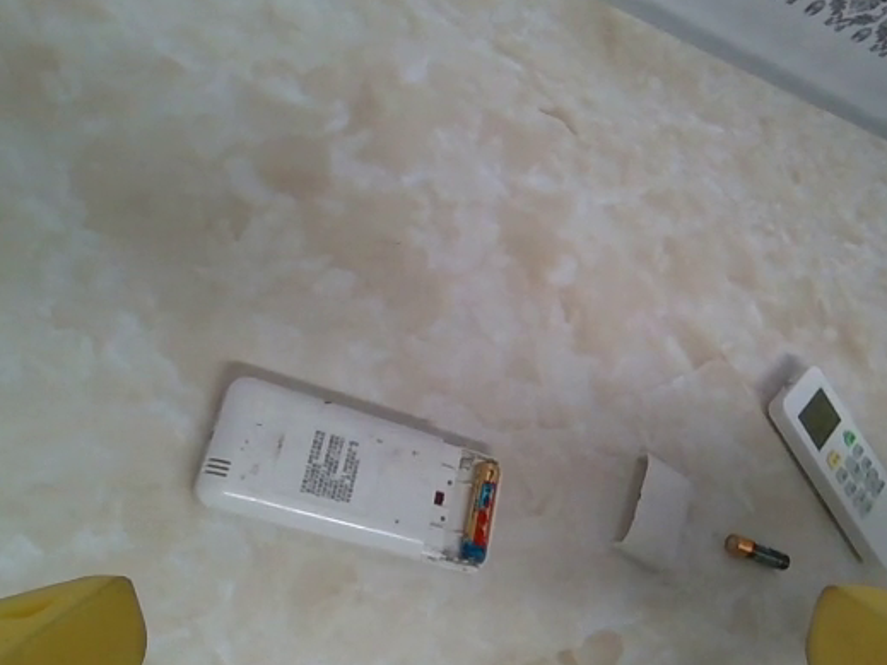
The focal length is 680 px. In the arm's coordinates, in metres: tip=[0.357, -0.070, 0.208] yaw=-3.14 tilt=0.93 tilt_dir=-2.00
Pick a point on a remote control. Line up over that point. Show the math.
Remote control: at (337, 489)
Where the gripper would land: (223, 614)
Offset right in the image: about 0.034 m
Offset up in the image: about 0.048 m
Image right, in the arm's axes = (cos(yaw), sin(yaw)) = (cos(-3.14), sin(-3.14)) = (-1.000, -0.002)
Image up, in the arm's axes = (-sin(yaw), cos(yaw)) = (0.002, -1.000)
Move = offset right * image right + offset up * image up = 0.034 * (-1.000, -0.002) + 0.048 * (0.002, -1.000) = (-0.034, -0.048) m
New position = tip + move = (0.357, -0.070) + (-0.034, -0.048) = (0.323, -0.118) m
Length of the move = sqrt((-0.034)^2 + (-0.048)^2) = 0.059 m
Lined up already (within 0.02 m)? 0.059 >= 0.02, so no
